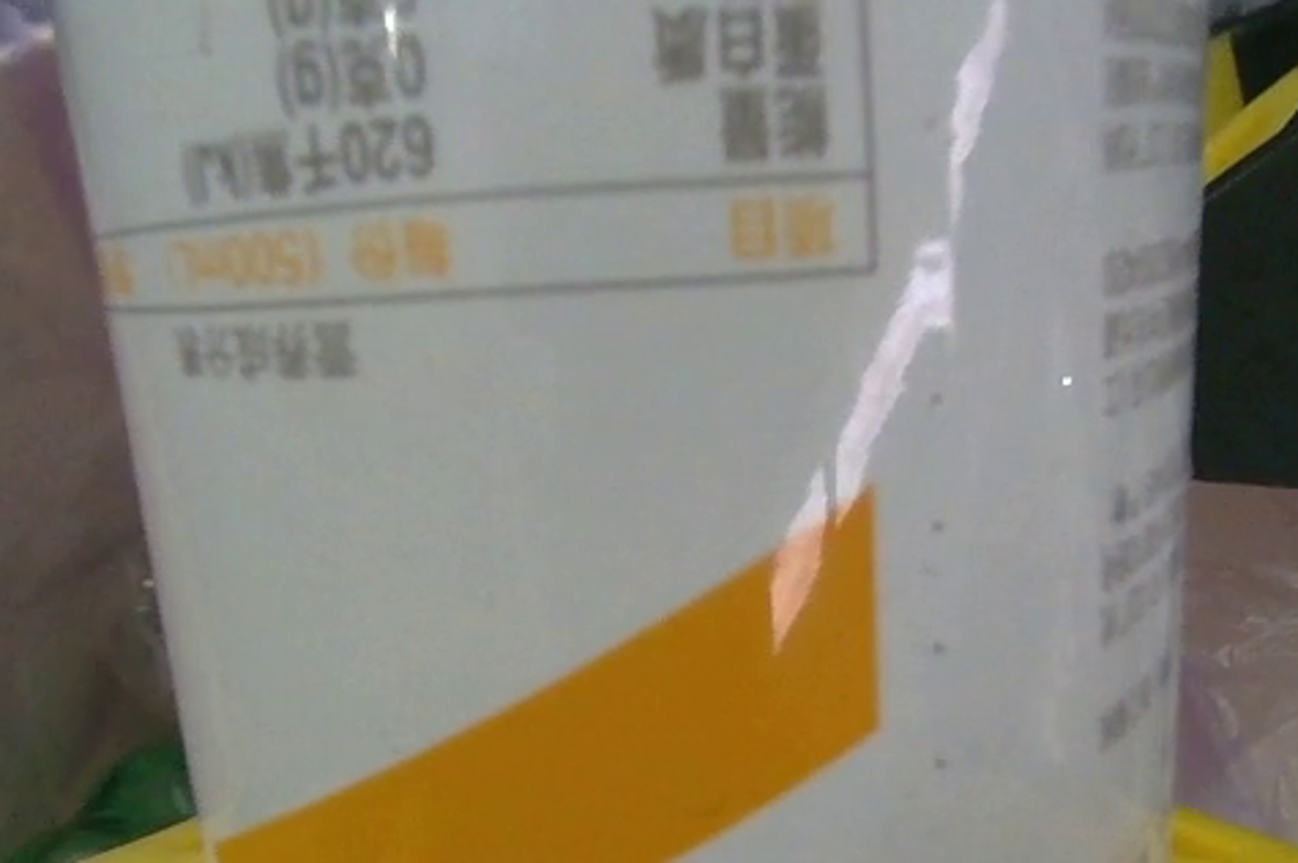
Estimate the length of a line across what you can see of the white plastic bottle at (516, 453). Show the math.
Real span ≈ 5.9 cm
Edges: (135, 453), (1187, 453)
Span in the image = 1187 − 135 = 1052 px
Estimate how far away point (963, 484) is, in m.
0.049
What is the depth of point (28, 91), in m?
0.152
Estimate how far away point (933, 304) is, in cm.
4.8
